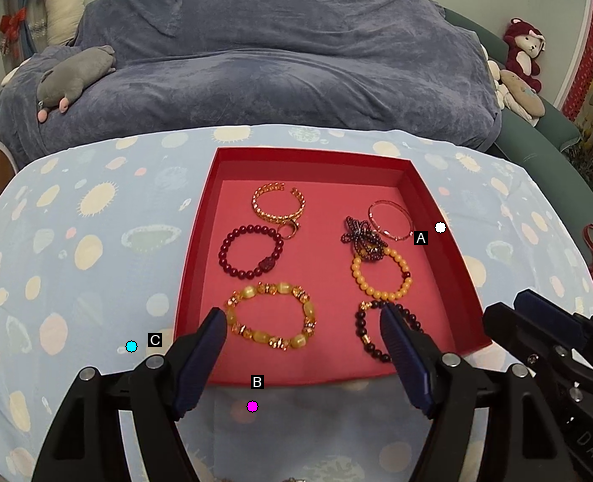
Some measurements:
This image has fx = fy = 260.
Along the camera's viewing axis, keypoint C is 17.9 cm out.
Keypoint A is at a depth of 24.0 cm.
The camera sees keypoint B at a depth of 16.6 cm.
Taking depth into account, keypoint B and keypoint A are 24.2 cm apart.
